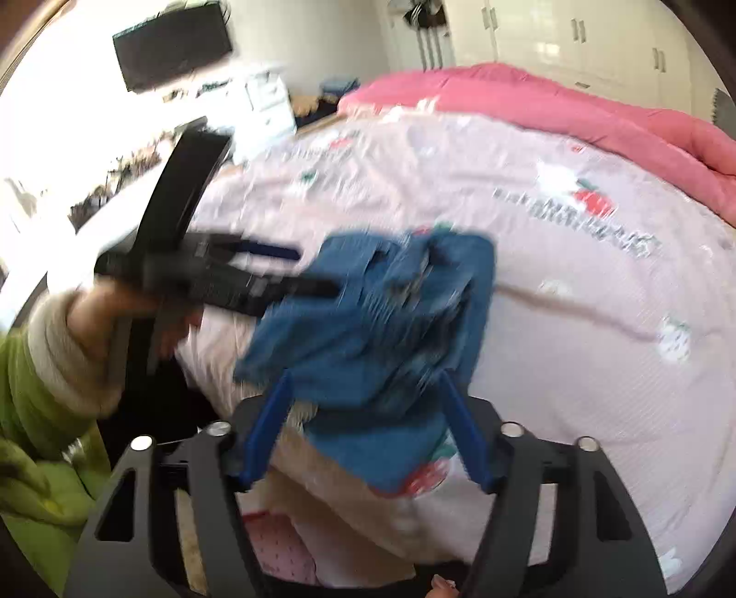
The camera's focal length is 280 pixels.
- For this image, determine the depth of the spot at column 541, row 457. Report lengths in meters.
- 0.057 meters
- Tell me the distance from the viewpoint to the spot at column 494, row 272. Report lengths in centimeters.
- 23.3 centimeters
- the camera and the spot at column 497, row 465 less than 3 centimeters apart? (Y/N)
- N
